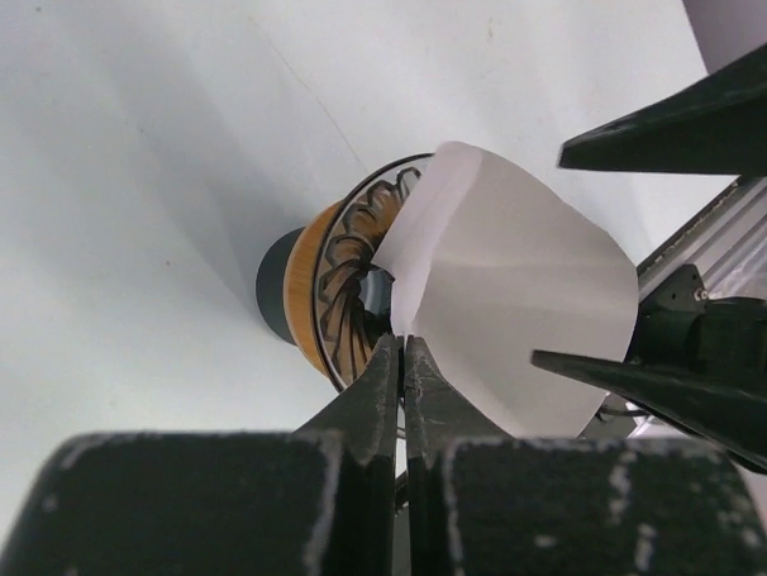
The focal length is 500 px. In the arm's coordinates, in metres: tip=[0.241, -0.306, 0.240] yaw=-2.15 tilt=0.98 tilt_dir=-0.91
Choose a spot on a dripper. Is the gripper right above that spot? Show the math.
Dripper: pixel (367, 243)
Spot straight below the gripper: (275, 322)
Error right in the image: about 0.006 m
Error up in the image: about 0.037 m
Image right, in the arm's axes = (cos(yaw), sin(yaw)) = (cos(-2.15), sin(-2.15)) = (-0.547, -0.837)
Image up, in the arm's axes = (-sin(yaw), cos(yaw)) = (0.837, -0.547)
Move = error right * image right + error up * image up = 0.006 * (-0.547, -0.837) + 0.037 * (0.837, -0.547) = (0.028, -0.025) m
New position = tip + move = (0.241, -0.306) + (0.028, -0.025) = (0.269, -0.331) m
Length of the move = sqrt(0.028^2 + (-0.025)^2) = 0.038 m
Lined up (within 0.02 m)? 0.038 >= 0.02, so no
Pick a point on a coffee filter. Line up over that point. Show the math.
Coffee filter: pixel (519, 288)
Spot straight below the gripper: (275, 322)
Error right in the image: about 0.043 m
Error up in the image: about 0.018 m
Image right, in the arm's axes = (cos(yaw), sin(yaw)) = (cos(-2.15), sin(-2.15)) = (-0.547, -0.837)
Image up, in the arm's axes = (-sin(yaw), cos(yaw)) = (0.837, -0.547)
Move = error right * image right + error up * image up = 0.043 * (-0.547, -0.837) + 0.018 * (0.837, -0.547) = (-0.008, -0.046) m
New position = tip + move = (0.241, -0.306) + (-0.008, -0.046) = (0.233, -0.352) m
Length of the move = sqrt((-0.008)^2 + (-0.046)^2) = 0.047 m
Lined up before moving (within 0.02 m)? 0.047 >= 0.02, so no
